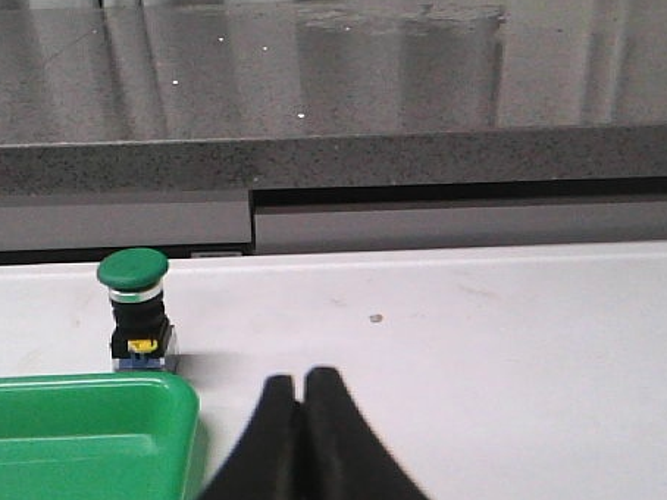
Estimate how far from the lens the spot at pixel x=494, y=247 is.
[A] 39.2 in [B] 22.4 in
[B]
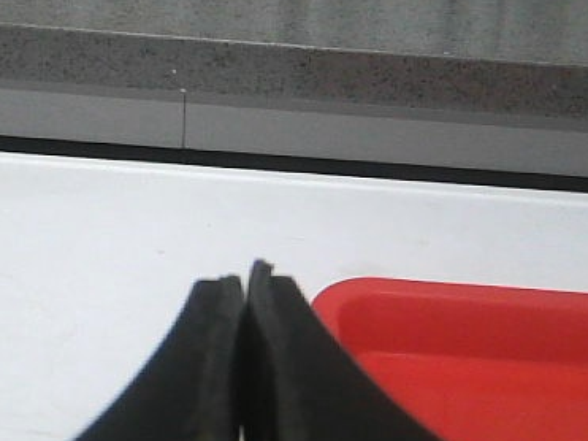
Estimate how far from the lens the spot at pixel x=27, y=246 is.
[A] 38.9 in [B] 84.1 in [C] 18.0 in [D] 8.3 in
[C]
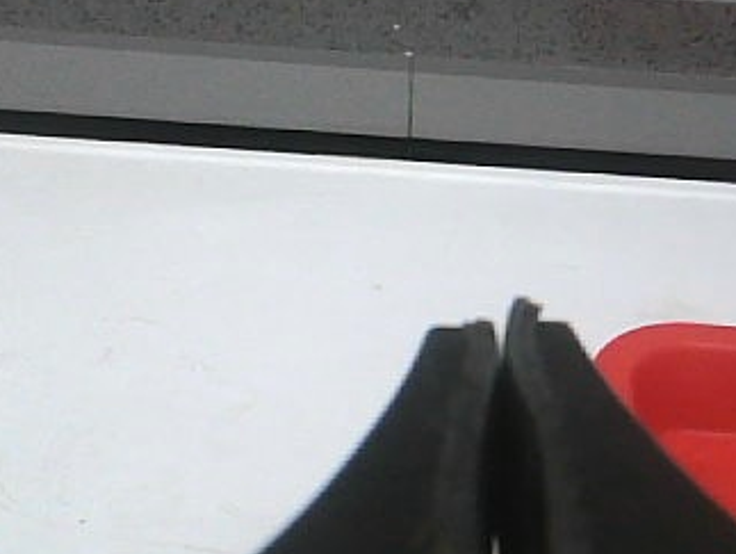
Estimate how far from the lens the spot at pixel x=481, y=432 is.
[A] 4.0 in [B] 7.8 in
[A]
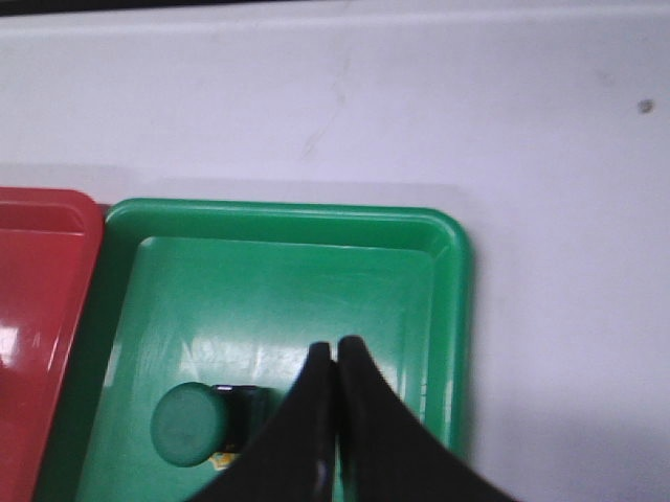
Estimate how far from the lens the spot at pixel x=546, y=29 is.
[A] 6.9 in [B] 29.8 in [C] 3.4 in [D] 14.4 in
[D]
